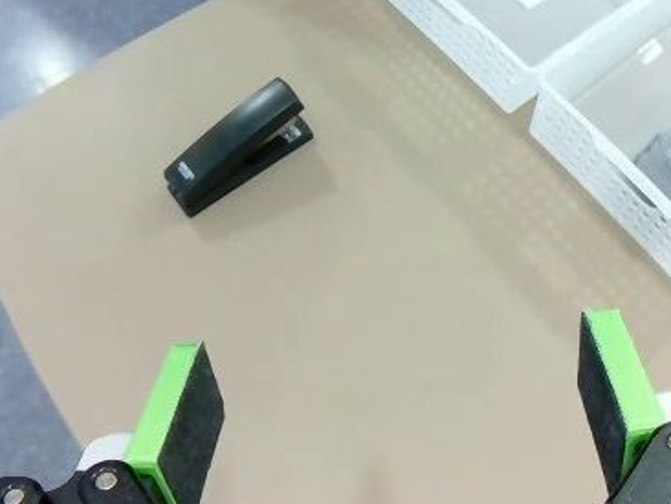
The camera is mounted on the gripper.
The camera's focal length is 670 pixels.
Is the stapler at (237, 147) farther from the camera than the empty basket at (435, 17), or is it the other way around? Use a full sentence.
Answer:
Between the stapler at (237, 147) and the empty basket at (435, 17), the greater distance from the camera belongs to the empty basket.
Whats the length of the stapler at (237, 147)
Roughly is fine. Use a full sentence.
Answer:
At full length, the stapler at (237, 147) measures close to 12 centimeters.
